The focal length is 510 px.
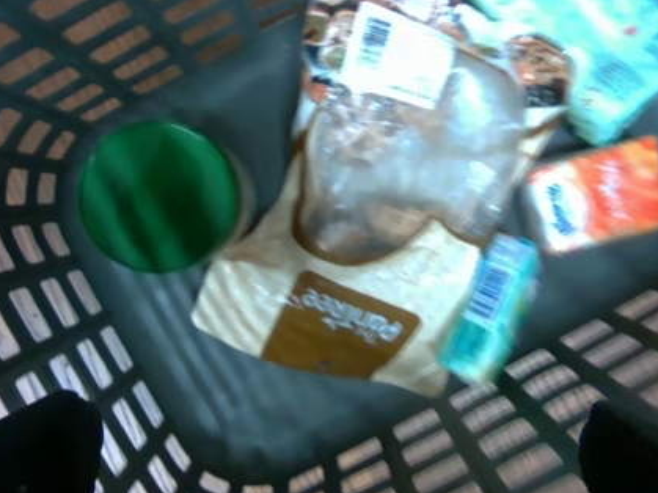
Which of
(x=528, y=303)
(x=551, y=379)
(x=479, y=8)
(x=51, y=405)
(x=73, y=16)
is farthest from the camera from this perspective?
(x=528, y=303)

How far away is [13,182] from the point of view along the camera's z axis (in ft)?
0.815

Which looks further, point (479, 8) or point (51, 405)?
point (479, 8)

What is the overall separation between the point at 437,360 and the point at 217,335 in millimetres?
125

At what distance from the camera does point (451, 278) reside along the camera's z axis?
0.862 feet

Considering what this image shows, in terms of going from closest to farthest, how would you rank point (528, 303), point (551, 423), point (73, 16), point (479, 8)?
1. point (73, 16)
2. point (551, 423)
3. point (479, 8)
4. point (528, 303)

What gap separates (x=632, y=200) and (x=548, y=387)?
0.118 meters

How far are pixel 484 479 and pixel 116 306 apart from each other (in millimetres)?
216

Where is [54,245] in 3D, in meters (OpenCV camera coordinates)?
(-0.146, 0.000, 0.272)

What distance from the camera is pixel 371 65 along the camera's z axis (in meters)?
0.252

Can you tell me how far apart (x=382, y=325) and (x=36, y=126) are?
0.199 meters

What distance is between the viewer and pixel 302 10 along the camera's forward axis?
0.277 meters

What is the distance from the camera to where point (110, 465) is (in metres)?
0.235

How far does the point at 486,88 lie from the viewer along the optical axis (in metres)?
0.260

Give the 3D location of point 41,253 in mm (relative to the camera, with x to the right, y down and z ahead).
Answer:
(-146, 4, 260)

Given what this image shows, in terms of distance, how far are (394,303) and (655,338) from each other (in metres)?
0.136

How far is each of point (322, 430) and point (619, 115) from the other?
25.1 cm

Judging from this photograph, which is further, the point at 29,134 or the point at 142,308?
the point at 142,308

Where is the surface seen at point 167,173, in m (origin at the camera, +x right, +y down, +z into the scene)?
(-0.069, -0.031, 0.217)

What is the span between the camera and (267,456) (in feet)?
1.021

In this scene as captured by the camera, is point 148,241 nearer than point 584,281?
Yes

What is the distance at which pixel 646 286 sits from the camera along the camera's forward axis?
310 millimetres

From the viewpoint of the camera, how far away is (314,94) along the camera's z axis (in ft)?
0.867
